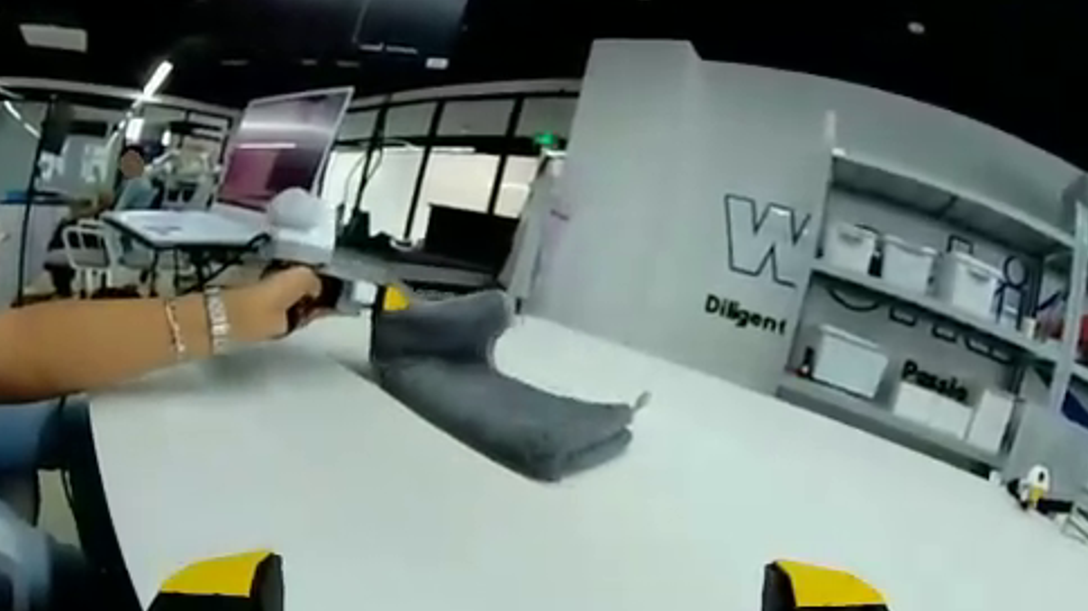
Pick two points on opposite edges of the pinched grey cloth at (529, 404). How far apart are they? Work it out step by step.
True size ≈ 27.0 cm
Edges: (403, 310), (604, 461)
Apparent size = √((604 − 403)² + (461 − 310)²) = 251 px
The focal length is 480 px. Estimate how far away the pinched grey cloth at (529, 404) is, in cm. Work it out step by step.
Distance = focal length × true size ÷ apparent size = 480 × 27.0 ÷ 251 = 51.6 cm
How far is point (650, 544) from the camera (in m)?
0.321
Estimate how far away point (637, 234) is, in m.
2.858
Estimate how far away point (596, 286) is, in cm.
299.7
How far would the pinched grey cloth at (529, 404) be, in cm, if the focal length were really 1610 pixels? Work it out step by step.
Distance = focal length × true size ÷ apparent size = 1610 × 27.0 ÷ 251 = 173.2 cm
